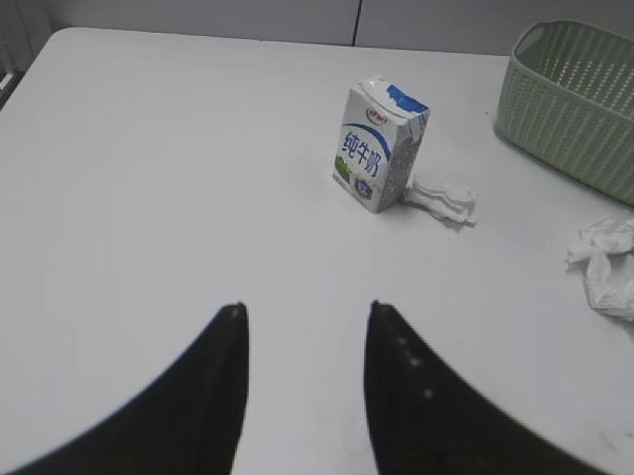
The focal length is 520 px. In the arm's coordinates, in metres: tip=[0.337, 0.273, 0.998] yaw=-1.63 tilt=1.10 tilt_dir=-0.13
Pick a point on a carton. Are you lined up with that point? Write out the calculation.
Carton: pixel (377, 147)
Going straight down, the gripper lands: below the image
Offset right in the image ≈ 0.088 m
Offset up in the image ≈ 0.281 m
Image right, in the arm's axes = (cos(yaw), sin(yaw)) = (cos(-1.63), sin(-1.63)) = (-0.059, -0.998)
Image up, in the arm's axes = (-sin(yaw), cos(yaw)) = (0.998, -0.059)
Move = offset right * image right + offset up * image up = 0.088 * (-0.059, -0.998) + 0.281 * (0.998, -0.059) = (0.275, -0.104) m
New position = tip + move = (0.337, 0.273) + (0.275, -0.104) = (0.612, 0.169) m
Distance to move = sqrt(0.275^2 + (-0.104)^2) = 0.294 m
Lined up (within 0.02 m)? 0.294 >= 0.02, so no
